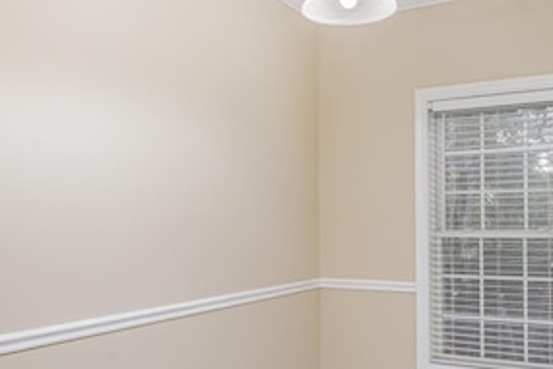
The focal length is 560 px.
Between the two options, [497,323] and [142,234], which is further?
[497,323]

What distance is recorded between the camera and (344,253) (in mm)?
3750

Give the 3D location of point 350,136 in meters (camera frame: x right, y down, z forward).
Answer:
(0.51, -0.31, 3.77)

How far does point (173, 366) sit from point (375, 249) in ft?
5.12

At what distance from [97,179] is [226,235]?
33.3 inches

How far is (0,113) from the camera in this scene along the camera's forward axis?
6.74 ft

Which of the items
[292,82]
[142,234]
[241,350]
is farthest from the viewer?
[292,82]

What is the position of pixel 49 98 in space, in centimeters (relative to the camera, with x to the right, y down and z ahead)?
(-81, -30, 221)

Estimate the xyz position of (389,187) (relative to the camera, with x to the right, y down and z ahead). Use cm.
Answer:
(74, 2, 360)

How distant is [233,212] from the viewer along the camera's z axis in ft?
10.1

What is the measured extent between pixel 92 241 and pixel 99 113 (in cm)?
51

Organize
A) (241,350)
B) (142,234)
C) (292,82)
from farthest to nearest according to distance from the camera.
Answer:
(292,82) > (241,350) > (142,234)

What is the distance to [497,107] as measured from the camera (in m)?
3.28

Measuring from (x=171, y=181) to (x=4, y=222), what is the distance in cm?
81

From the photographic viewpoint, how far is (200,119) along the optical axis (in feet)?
9.46

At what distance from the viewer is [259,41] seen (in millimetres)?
3356

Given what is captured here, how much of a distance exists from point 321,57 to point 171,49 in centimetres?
142

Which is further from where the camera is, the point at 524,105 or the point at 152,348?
the point at 524,105

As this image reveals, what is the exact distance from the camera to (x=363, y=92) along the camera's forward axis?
3.74m

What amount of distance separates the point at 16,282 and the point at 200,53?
1.42 m

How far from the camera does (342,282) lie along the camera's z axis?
3.74m

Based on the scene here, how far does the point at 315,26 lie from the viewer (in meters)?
3.90
